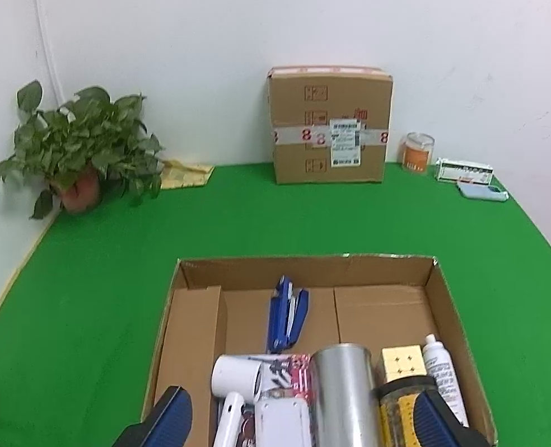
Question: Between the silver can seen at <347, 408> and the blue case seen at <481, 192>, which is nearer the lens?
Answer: the silver can

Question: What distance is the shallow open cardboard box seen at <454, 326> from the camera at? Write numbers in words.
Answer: forty-four centimetres

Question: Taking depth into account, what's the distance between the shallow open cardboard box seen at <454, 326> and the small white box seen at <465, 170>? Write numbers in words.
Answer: fifty-eight centimetres

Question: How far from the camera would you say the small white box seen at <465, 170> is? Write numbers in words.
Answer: eighty-five centimetres

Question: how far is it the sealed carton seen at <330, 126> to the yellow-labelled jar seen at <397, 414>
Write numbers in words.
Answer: sixty-four centimetres

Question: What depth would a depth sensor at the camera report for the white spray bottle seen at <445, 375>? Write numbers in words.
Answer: thirty-nine centimetres

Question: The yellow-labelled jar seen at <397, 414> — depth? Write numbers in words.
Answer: thirty-three centimetres

